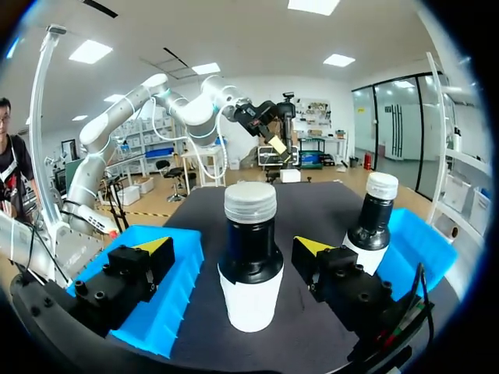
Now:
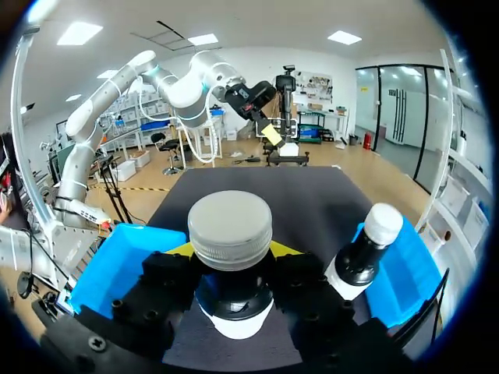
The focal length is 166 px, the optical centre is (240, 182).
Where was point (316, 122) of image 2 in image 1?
[317, 148]
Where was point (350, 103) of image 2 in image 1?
[348, 126]
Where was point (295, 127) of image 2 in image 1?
[296, 154]
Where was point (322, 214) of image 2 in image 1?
[328, 220]
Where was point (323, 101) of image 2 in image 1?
[323, 126]
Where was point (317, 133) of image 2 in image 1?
[318, 159]
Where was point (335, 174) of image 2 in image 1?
[338, 187]
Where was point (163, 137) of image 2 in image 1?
[167, 165]
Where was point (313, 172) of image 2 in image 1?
[316, 187]
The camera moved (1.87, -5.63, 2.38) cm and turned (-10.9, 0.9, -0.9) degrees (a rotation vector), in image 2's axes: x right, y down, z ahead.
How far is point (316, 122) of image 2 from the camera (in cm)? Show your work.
In image 1: (317, 148)
Lens distortion: too large to triangulate
Depth by eye ≈ 388.2 cm
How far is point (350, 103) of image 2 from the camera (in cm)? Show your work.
In image 1: (348, 126)
Lens distortion: too large to triangulate
Depth by eye ≈ 365.9 cm
